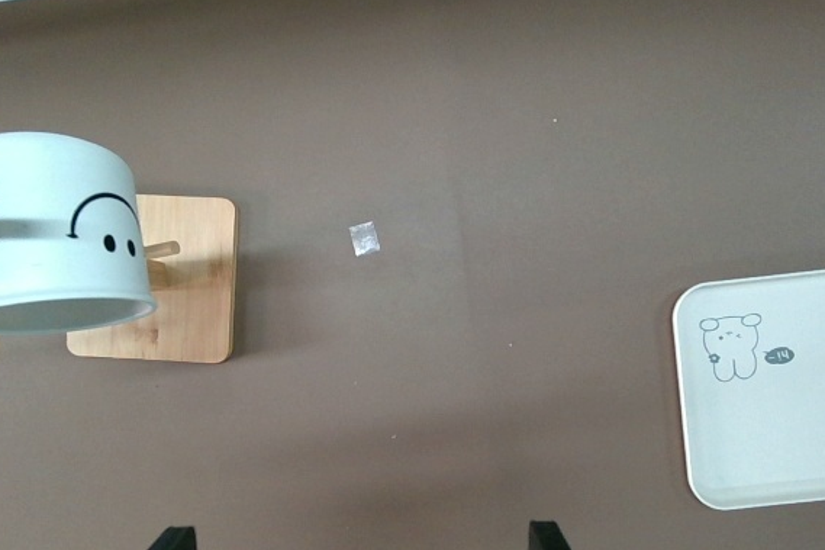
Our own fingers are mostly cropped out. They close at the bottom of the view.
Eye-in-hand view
(1) Would the gripper still be short of the small scrap after advancing 60 centimeters in the direction it points? Format: JSON
Solution: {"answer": false}
(2) In the wrist cam, what up/down offset separates the end effector's pointing axis from the small scrap, in centimeters? Format: JSON Use signs: + is down.
Solution: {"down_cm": -11.0}
(3) Determine the lateral and vertical displacement of the end effector required to align it with the cup in the end effector's frame. Use centimeters. Format: JSON Count left and down as positive.
Solution: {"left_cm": 16.1, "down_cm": -9.7}
(4) lateral delta fingertips to the small scrap
Use centimeters. Format: JSON Use signs: + is left.
Solution: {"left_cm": 2.6}
